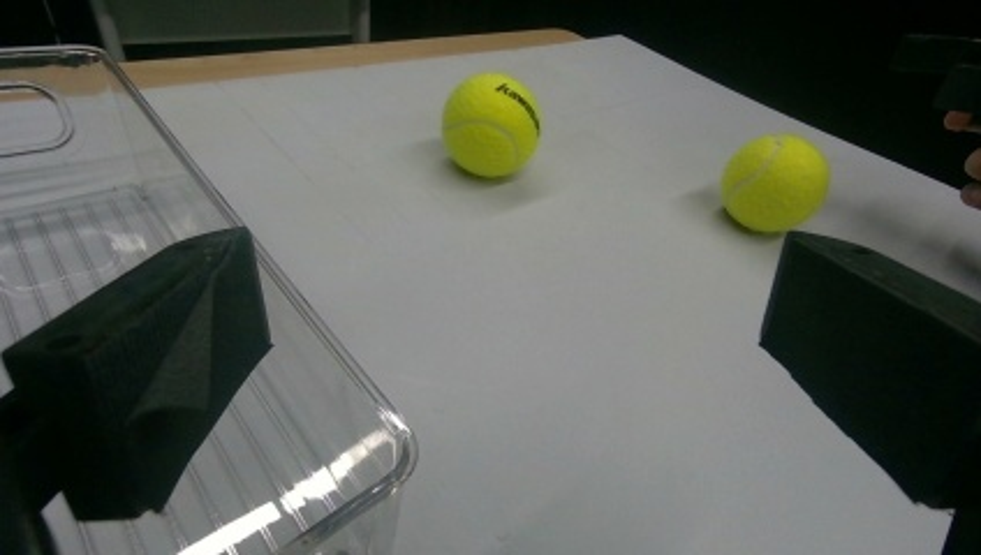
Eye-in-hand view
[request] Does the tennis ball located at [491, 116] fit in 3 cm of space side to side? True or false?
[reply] false
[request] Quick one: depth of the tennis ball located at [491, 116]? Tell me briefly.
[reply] Estimated at 30.7 cm.
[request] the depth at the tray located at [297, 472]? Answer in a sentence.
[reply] The depth is 17.5 cm.
